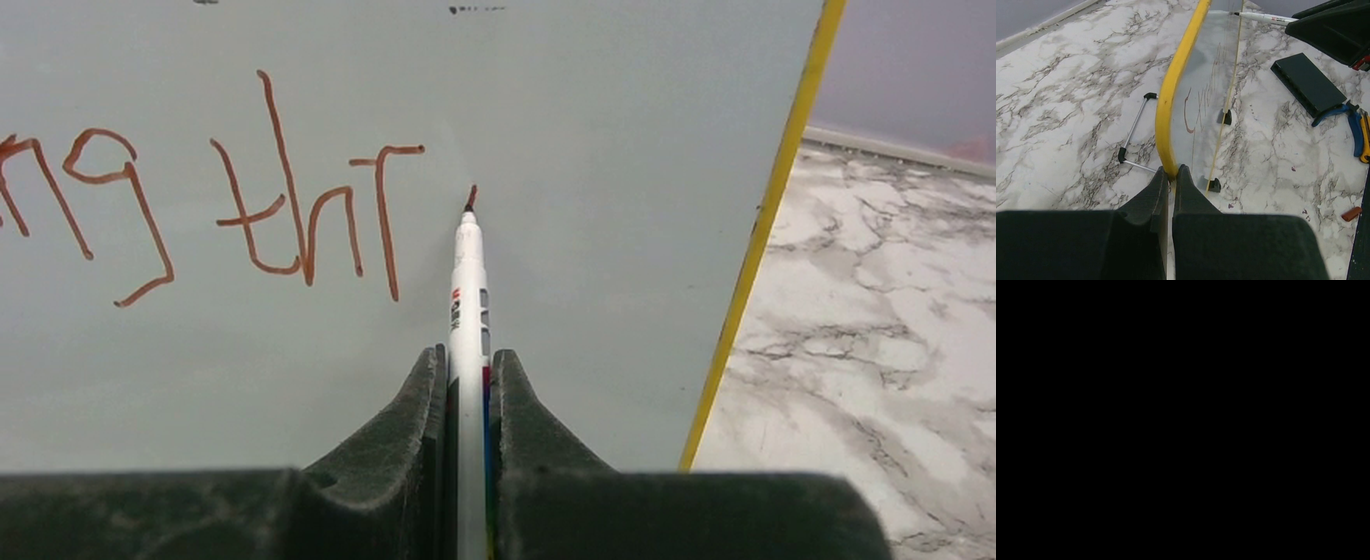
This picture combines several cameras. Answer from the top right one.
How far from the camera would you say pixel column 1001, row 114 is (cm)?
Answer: 36.7 cm
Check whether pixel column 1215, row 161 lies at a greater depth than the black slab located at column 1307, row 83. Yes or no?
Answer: No
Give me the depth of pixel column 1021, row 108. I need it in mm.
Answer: 378 mm
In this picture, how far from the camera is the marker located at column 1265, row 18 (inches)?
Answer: 10.6 in
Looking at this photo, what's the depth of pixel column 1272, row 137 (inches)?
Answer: 17.9 in
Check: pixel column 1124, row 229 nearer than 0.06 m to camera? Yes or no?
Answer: Yes
